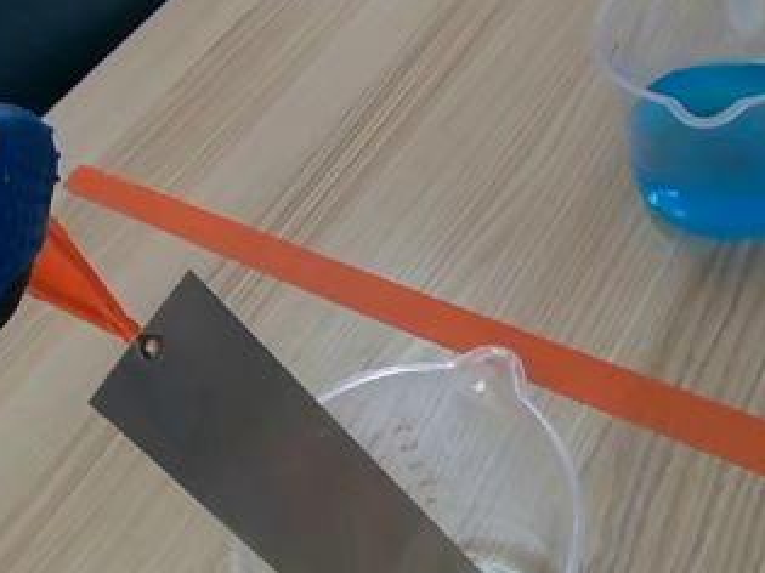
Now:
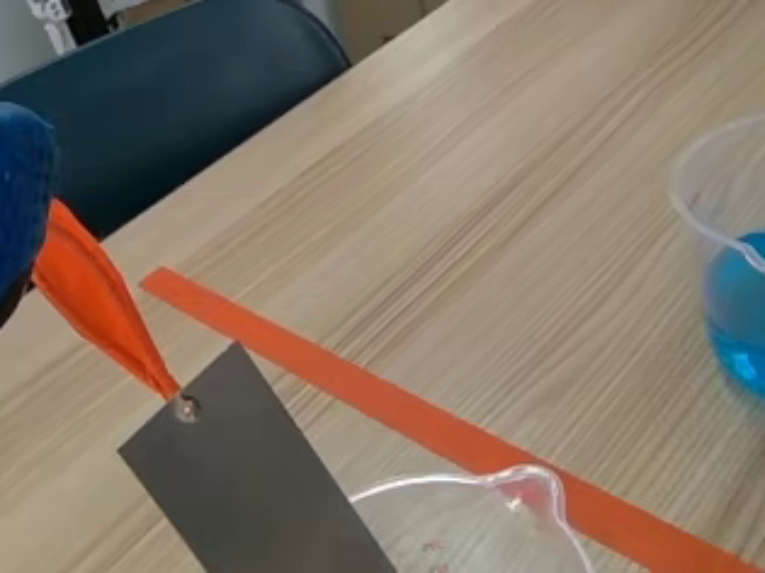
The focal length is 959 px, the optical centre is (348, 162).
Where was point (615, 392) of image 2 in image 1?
[550, 242]
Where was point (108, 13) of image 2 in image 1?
out of view
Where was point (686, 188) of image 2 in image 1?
[605, 41]
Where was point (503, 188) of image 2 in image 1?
[418, 44]
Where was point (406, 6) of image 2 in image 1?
out of view
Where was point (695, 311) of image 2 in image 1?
[618, 153]
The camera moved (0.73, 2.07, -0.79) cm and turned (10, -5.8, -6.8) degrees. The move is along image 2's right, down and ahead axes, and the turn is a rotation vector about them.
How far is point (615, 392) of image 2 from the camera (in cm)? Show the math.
In image 1: (550, 242)
Lens distortion: small
Without the rotation = (550, 242) rotated by (-10, 5.8, 6.8) degrees = (641, 450)
Disparity in y = 450 - 392 = 58 px
Pixels from centre = 450 - 162 = 288 px
Depth = (focal length · move down - pixels from centre · move ahead) / disparity = (959 · 2.07 - 288 · (-0.79)) / 58 = (1985.13 - (-227.52)) / 58 = 2212.65 / 58 = 38.1 cm
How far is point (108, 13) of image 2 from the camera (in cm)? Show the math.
In image 1: out of view, so can't triangulate
Depth by eye ≈ 212.5 cm
